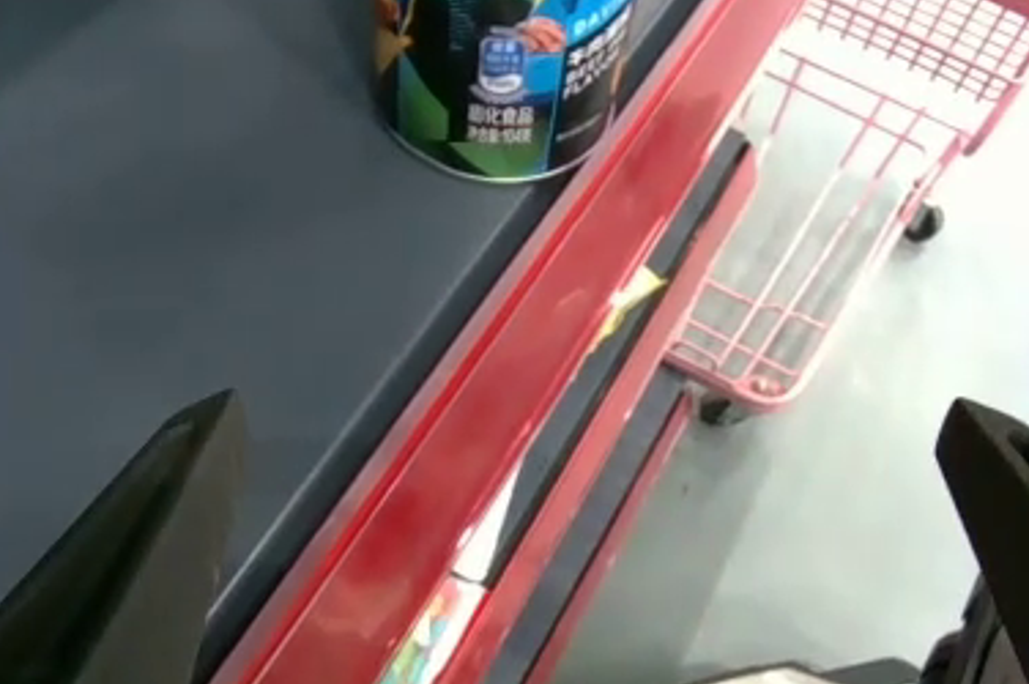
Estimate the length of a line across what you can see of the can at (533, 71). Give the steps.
Real span ≈ 6.6 cm
Edge pixels: (376, 71), (622, 71)
Apparent span = 622 − 376 = 246 px
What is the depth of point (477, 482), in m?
0.234
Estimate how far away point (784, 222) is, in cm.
151.7
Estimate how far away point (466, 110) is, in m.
0.230
